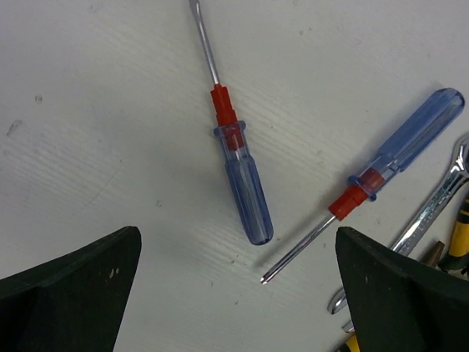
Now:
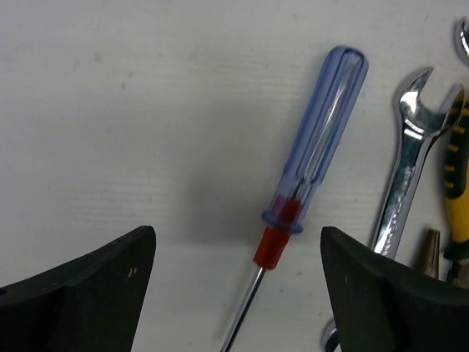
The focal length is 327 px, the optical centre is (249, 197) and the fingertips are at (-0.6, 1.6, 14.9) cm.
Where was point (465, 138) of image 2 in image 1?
out of view
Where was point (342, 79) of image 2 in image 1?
[446, 109]
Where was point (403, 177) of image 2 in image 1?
[442, 195]
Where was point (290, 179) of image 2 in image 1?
[385, 159]
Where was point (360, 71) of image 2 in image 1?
[457, 111]
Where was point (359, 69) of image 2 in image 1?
[457, 109]
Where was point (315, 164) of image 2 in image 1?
[405, 156]
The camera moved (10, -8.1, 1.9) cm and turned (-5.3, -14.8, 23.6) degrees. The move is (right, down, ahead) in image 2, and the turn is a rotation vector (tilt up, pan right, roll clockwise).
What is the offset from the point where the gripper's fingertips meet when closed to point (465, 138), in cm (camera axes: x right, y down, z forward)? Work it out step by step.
Match in image 1: out of view, so can't triangulate
Depth by eye: about 16.3 cm
Right of the camera = (x - centre x) * depth / focal length = (465 - 249) * 16.3 / 327 = 10.8 cm
Down from the camera = (y - centre y) * depth / focal length = (138 - 197) * 16.3 / 327 = -2.9 cm
Offset = (right, down, depth) - fingertips = (10.8, -2.9, 16.3) - (-0.6, 1.6, 14.9) = (11.4, -4.5, 1.4) cm
Between the fingers? no
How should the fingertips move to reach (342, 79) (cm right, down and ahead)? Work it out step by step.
Match in image 1: (446, 109)
Lens distortion: small
Corrected for the turn = (446, 109) rotated by (5.3, 14.8, -23.6) degrees = (518, -58)
Disparity in x = 518 - 342 = 176 px
Pixels from centre = 518 - 249 = 269 px
Depth = (focal length * move right - pixels from centre * move ahead) / disparity = (327 * 10 - 269 * 1.9) / 176 = (3270 - 511.1) / 176 = 2758.9 / 176 = 15.7 cm
Right of the camera = (x - centre x) * depth / focal length = (342 - 249) * 15.7 / 327 = 4.5 cm
Down from the camera = (y - centre y) * depth / focal length = (79 - 197) * 15.7 / 327 = -5.7 cm
Offset = (right, down, depth) - fingertips = (4.5, -5.7, 15.7) - (-0.6, 1.6, 14.9) = (5.1, -7.3, 0.8) cm
Between the fingers? no
